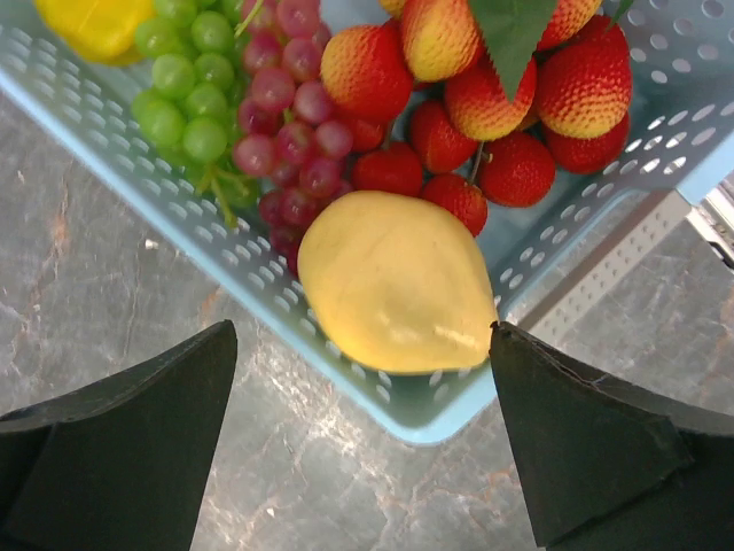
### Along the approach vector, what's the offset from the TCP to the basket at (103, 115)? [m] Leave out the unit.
0.109

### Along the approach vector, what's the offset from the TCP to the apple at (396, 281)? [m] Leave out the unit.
0.021

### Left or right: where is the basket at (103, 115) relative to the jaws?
left

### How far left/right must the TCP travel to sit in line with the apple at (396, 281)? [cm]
right 1.3

